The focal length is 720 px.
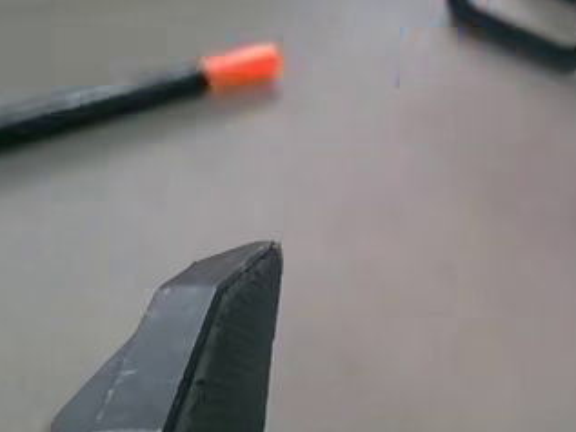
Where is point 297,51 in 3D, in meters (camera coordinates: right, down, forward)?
(0.004, -0.063, 0.280)

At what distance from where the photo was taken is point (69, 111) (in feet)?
0.714

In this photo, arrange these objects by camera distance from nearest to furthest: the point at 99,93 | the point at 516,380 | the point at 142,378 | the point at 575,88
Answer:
1. the point at 142,378
2. the point at 516,380
3. the point at 99,93
4. the point at 575,88

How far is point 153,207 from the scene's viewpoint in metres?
0.204

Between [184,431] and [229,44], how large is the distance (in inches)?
8.79

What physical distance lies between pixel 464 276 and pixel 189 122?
9.8 cm

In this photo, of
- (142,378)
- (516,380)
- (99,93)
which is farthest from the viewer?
(99,93)

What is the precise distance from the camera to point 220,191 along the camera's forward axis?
8.40 inches

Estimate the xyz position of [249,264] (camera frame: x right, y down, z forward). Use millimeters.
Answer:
(-4, 6, 91)

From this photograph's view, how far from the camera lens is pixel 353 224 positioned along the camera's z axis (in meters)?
0.215

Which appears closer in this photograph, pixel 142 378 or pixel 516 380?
pixel 142 378

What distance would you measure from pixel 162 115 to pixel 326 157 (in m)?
0.053

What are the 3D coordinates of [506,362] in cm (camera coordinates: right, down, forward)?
(5.8, 3.9, 18.6)

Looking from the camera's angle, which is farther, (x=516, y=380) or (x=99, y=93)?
(x=99, y=93)

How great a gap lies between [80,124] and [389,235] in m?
0.095

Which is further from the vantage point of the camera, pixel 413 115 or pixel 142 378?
pixel 413 115

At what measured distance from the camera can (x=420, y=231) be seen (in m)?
0.218

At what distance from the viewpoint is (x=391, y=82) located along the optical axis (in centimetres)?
28.0

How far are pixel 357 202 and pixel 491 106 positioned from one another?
0.317ft

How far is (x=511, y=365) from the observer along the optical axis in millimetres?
185

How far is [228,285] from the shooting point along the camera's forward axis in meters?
0.082

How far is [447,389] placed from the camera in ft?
0.575

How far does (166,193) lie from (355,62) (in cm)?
11.1
